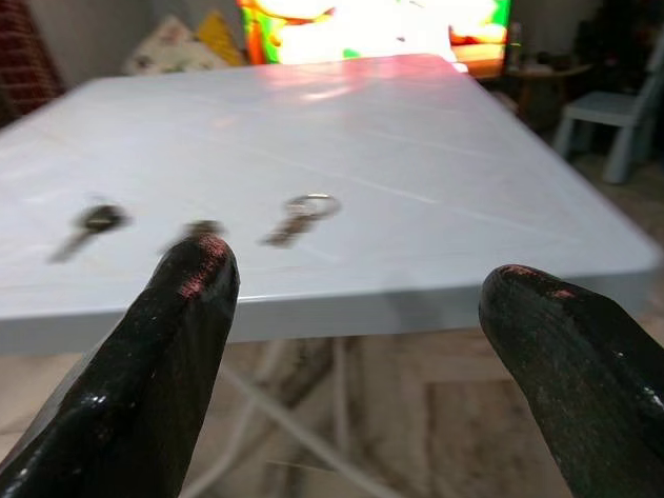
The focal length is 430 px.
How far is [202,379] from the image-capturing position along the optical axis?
7.9 centimetres

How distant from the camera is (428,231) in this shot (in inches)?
13.55

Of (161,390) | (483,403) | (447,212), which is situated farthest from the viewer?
(483,403)

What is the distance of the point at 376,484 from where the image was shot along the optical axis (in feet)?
2.543

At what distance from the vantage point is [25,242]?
403 millimetres

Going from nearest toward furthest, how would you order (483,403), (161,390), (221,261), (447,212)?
1. (161,390)
2. (221,261)
3. (447,212)
4. (483,403)

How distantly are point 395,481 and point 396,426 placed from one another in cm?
11.9

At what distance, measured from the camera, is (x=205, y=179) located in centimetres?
47.2

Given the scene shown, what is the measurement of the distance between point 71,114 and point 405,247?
80.3 centimetres

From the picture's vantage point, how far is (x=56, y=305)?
32.2 cm

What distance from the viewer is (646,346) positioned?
2.54 inches

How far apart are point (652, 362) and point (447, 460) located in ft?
3.116

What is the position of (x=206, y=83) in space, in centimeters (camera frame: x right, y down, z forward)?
(-26.2, -34.6, 89.8)

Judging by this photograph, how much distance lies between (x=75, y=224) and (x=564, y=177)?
1.533 feet

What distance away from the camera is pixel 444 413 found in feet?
3.193

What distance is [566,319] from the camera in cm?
7.3

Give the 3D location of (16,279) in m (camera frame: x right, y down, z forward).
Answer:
(-0.261, 0.025, 0.357)

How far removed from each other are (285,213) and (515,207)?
199 millimetres

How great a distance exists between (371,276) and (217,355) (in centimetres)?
22.3

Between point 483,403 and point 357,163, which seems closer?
point 357,163

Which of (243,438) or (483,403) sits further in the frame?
(483,403)

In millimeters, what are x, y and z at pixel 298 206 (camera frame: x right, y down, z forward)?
(-31, -39, 399)

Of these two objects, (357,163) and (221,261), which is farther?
(357,163)
